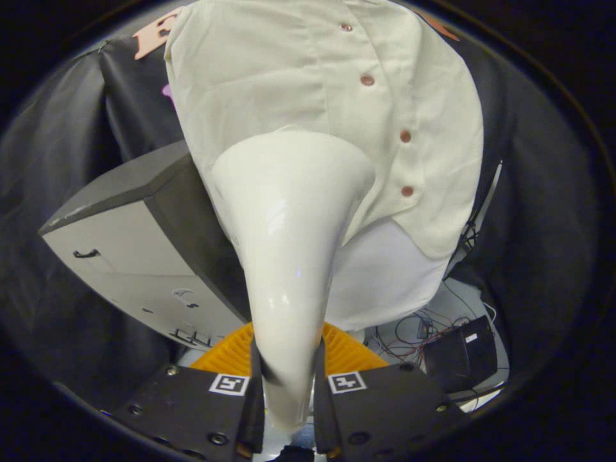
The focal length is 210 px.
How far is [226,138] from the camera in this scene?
185 mm

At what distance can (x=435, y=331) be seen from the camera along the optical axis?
87.3cm

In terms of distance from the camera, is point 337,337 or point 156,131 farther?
point 156,131

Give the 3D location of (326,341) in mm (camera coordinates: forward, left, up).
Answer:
(104, -12, -72)

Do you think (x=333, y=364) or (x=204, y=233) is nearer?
(x=333, y=364)

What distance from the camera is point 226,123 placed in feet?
0.57

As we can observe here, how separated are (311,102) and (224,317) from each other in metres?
0.42

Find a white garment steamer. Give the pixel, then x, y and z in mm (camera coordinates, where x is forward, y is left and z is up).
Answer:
[290, 256], at (94, 8, -13)

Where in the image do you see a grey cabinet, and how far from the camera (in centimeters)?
(133, 256), 21.6 centimeters

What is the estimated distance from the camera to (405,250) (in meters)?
0.28

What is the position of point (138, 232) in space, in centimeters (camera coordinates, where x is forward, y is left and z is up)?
(18.6, 19.6, 0.0)

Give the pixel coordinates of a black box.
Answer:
(461, 356)

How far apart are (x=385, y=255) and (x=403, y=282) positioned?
0.09 meters

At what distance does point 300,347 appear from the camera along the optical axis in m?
0.09

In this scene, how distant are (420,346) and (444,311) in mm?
293

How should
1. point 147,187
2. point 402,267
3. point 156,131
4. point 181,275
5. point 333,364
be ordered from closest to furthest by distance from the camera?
point 333,364 < point 147,187 < point 181,275 < point 402,267 < point 156,131

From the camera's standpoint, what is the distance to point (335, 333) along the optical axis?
0.11 metres

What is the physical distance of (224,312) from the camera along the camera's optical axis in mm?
336

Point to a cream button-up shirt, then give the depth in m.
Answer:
(287, 83), 0.151 m

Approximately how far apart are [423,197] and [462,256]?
3.996ft

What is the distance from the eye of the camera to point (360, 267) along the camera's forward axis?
300 mm
